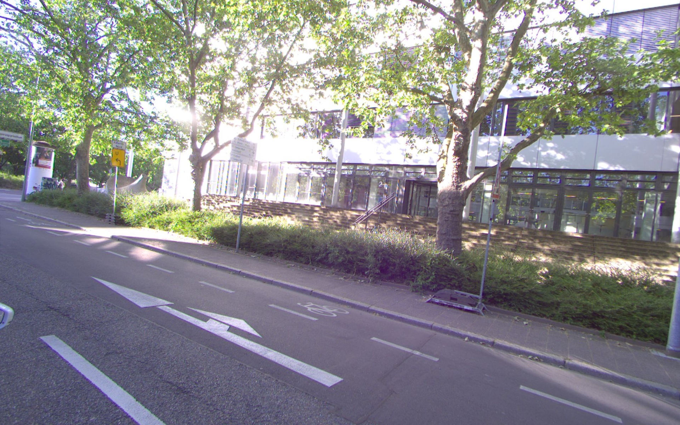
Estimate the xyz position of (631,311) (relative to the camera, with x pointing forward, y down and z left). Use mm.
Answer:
(6483, 1602, -5373)

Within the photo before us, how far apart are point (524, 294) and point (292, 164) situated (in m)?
23.2

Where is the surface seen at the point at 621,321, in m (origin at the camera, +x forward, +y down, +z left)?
(6.41, 1.76, -5.14)

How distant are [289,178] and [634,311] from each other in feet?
79.7

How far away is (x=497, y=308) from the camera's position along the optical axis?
290 inches

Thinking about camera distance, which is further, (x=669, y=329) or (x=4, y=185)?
(x=4, y=185)

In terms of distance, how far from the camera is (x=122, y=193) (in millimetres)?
17703

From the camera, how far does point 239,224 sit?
12.5 m

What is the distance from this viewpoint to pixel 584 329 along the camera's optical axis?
653cm

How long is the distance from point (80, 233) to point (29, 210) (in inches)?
338

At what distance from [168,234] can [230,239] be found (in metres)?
3.42

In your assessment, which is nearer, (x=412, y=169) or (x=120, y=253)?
(x=120, y=253)

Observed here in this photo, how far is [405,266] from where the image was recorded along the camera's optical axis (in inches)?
333

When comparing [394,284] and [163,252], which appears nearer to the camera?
[394,284]

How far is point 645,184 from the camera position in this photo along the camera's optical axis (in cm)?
1980

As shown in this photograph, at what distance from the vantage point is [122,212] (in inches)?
606

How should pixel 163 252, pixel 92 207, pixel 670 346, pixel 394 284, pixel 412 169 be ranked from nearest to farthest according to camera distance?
pixel 670 346 < pixel 394 284 < pixel 163 252 < pixel 92 207 < pixel 412 169

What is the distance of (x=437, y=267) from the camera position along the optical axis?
26.6 feet

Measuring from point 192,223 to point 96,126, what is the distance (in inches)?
459

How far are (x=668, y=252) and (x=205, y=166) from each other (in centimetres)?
1743

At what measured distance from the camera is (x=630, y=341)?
620cm

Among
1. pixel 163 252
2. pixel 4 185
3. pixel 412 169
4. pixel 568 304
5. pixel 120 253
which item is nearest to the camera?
pixel 568 304

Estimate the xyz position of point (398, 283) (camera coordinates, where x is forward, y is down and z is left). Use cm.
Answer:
(863, 147, -142)
